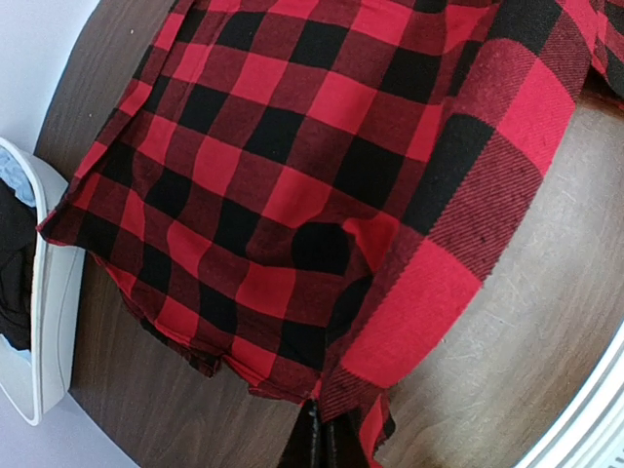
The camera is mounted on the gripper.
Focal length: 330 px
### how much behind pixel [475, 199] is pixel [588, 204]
10.8 cm

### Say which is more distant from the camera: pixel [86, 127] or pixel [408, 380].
pixel [86, 127]

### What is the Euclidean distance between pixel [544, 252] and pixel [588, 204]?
5.3 cm

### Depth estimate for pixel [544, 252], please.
19.7 cm

